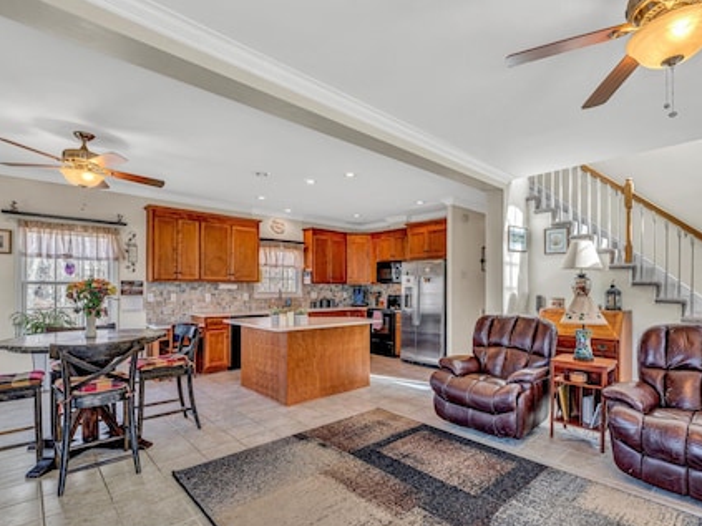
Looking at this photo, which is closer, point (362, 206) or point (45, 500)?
point (45, 500)

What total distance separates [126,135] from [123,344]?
209cm

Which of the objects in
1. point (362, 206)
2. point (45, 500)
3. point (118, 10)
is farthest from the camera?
point (362, 206)

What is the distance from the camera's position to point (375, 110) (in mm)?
3156

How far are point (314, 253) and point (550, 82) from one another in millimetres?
5841

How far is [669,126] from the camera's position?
320cm

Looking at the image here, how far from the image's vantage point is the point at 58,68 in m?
2.86

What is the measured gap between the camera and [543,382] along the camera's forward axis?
3276mm

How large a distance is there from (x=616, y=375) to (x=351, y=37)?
3.41m

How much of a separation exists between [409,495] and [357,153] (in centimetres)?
318

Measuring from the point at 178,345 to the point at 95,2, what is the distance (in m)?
3.05

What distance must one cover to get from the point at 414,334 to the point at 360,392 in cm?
222

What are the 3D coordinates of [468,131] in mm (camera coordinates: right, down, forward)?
(1081, -1153, 3512)

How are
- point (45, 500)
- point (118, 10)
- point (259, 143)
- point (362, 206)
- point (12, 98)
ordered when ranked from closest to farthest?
point (118, 10) < point (45, 500) < point (12, 98) < point (259, 143) < point (362, 206)

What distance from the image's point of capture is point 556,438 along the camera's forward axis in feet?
10.3

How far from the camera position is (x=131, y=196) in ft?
20.1

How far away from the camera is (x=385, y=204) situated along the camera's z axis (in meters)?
6.65

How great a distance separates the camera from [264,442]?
333 cm

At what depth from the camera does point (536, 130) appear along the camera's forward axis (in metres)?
3.41

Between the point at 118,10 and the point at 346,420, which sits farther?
the point at 346,420

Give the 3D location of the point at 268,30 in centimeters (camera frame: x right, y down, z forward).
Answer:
(-42, -124, 231)

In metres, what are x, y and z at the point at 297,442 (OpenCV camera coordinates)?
(-0.41, 1.50, 3.28)
